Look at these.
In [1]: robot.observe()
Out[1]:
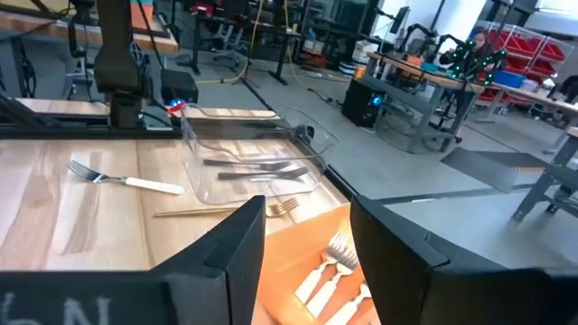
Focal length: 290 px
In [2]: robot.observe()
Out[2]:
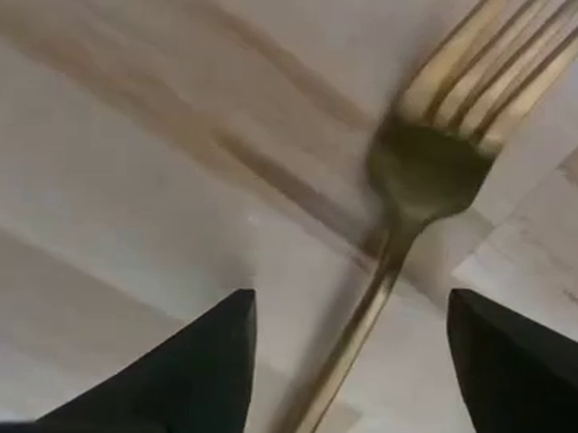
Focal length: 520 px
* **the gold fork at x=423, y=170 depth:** 0.10 metres
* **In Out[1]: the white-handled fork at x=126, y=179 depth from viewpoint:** 0.46 metres
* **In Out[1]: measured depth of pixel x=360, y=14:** 4.94 metres
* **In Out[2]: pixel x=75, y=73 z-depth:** 0.09 metres
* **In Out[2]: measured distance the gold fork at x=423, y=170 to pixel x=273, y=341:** 0.05 metres
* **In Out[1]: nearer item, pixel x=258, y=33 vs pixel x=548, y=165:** pixel x=548, y=165
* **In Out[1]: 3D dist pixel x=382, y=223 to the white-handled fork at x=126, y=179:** 0.46 metres
